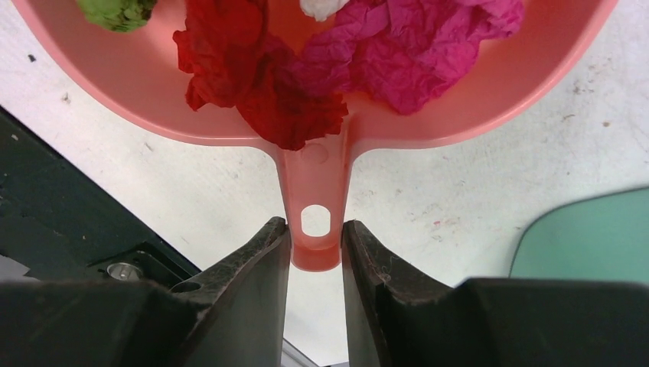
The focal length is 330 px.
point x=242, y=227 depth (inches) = 10.7
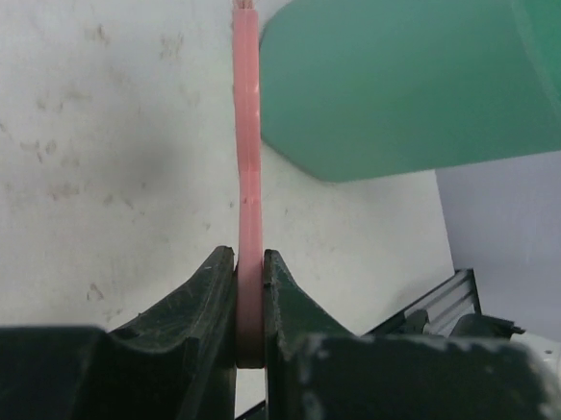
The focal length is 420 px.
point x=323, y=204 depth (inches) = 20.2
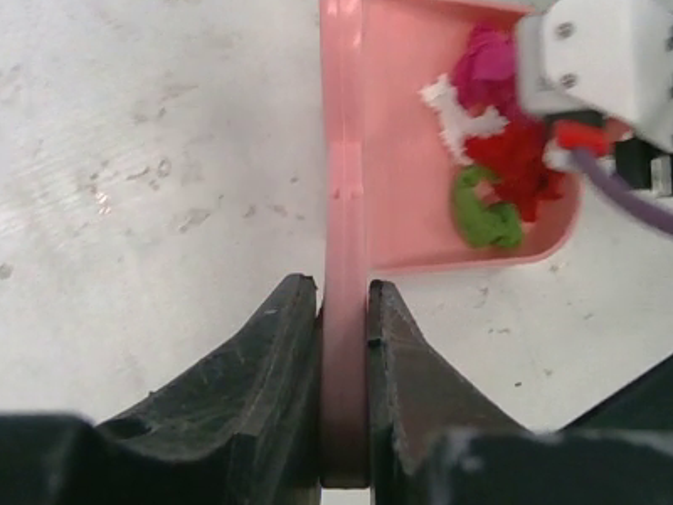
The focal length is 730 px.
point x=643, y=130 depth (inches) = 10.7
